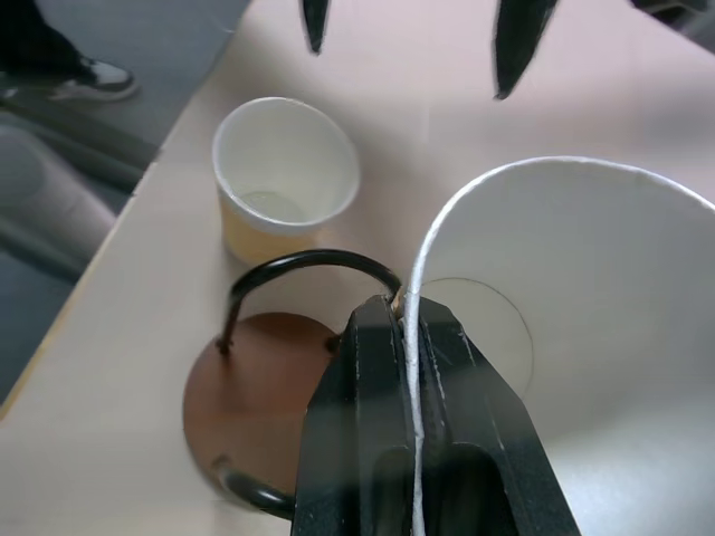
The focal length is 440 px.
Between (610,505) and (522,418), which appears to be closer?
(522,418)

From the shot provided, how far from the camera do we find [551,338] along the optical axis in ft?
0.480

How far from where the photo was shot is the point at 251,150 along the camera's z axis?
246mm

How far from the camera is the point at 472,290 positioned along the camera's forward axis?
13.9 centimetres

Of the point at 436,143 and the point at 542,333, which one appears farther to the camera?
the point at 436,143

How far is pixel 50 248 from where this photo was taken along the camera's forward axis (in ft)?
1.385

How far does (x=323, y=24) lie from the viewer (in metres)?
0.144

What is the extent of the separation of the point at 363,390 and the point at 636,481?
100 mm

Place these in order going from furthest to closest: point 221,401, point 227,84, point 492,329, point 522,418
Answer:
point 227,84, point 221,401, point 492,329, point 522,418

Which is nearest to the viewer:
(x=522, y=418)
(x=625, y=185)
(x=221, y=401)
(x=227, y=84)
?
(x=522, y=418)

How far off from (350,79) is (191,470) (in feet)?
0.991

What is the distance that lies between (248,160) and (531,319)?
17.5 cm

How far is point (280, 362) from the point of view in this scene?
0.840ft

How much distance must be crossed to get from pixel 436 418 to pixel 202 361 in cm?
20.6

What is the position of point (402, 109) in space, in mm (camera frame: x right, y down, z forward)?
(42, -132, 366)

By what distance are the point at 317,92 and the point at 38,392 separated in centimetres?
27.0

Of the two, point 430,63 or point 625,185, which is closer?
point 625,185

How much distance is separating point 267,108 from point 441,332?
0.648ft

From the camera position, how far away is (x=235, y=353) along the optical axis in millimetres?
249

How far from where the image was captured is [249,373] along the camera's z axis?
24.8 cm

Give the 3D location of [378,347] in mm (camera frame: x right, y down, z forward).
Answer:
(4, 13, 69)

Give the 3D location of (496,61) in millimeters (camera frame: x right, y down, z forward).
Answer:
(56, -80, 170)

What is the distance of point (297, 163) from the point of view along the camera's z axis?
0.260 m
